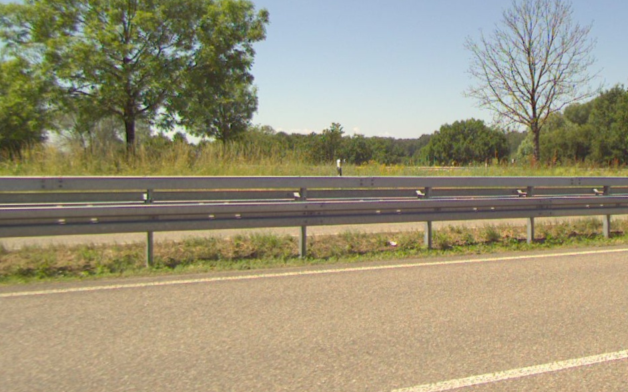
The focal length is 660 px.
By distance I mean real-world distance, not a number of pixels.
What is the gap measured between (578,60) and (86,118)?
22.9 m

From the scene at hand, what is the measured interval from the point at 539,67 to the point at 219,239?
1130 inches

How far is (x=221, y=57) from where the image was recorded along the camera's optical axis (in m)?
26.6

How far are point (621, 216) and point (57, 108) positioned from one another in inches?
896

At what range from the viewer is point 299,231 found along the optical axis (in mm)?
10038

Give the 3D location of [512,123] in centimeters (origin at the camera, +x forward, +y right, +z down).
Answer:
(3532, 1107, -384)

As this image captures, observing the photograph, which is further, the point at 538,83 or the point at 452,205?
the point at 538,83

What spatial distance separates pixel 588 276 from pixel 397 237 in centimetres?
359

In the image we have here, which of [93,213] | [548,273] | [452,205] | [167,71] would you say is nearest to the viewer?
[548,273]

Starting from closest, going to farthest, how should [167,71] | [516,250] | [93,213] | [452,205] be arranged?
[93,213] < [516,250] < [452,205] < [167,71]

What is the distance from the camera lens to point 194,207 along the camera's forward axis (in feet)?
27.6

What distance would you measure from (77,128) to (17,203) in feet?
68.7

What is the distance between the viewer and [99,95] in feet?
82.7

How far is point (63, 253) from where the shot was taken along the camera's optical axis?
8.57m

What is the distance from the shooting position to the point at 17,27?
2445 centimetres

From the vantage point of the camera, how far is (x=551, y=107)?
3291cm

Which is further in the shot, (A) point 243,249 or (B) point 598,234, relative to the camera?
(B) point 598,234

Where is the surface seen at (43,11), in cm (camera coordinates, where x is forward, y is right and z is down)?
(2415, -937, -629)

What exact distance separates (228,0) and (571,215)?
1683 cm

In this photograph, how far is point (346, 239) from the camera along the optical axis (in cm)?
998

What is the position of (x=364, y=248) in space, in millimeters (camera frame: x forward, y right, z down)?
(9373, 728, 712)

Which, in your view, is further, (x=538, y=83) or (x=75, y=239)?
(x=538, y=83)

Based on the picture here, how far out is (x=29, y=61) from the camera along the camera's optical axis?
94.5ft
